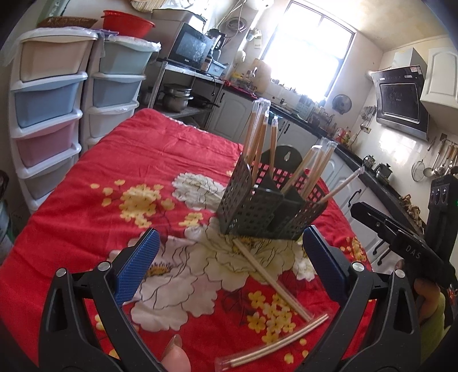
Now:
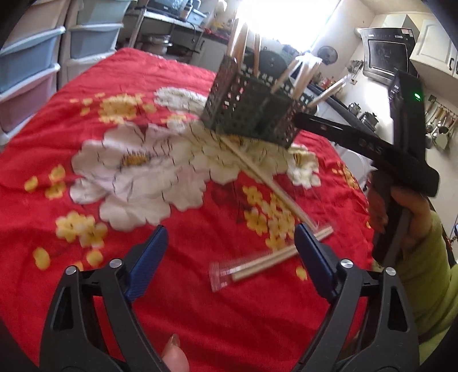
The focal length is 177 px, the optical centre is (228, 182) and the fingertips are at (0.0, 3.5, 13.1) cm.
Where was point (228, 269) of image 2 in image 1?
[229, 360]
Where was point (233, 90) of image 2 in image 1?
[247, 201]
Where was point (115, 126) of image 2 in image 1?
[137, 235]
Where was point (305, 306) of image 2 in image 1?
out of view
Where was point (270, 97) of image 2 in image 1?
[282, 202]
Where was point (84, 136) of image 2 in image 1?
[110, 243]
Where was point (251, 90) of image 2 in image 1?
[264, 199]
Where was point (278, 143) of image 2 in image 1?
[288, 237]
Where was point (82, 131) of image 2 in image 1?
[107, 236]
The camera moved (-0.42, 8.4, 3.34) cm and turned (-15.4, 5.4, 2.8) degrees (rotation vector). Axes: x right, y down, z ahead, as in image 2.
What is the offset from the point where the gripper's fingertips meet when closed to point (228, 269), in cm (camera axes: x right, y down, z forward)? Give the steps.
Same point in image 1: (229, 360)
Lens distortion: too large to triangulate
Estimated depth: about 13.1 cm
Right of the camera: about 0.0 cm
Down from the camera: about 7.1 cm
Offset = (right, down, depth) - fingertips = (0.0, 7.1, 13.1) - (0.0, 3.5, 13.1) = (0.0, 3.6, 0.0) cm
Between the fingers? no
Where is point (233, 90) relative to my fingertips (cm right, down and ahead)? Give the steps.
Same point in image 1: (247, 201)
Lens distortion: too large to triangulate
Estimated depth: about 21.6 cm
Right of the camera: about 0.7 cm
Down from the camera: about -12.4 cm
Offset = (right, down, depth) - fingertips = (0.7, -12.4, 21.6) - (0.0, 3.5, 13.1) = (0.7, -15.9, 8.5) cm
Between the fingers? no
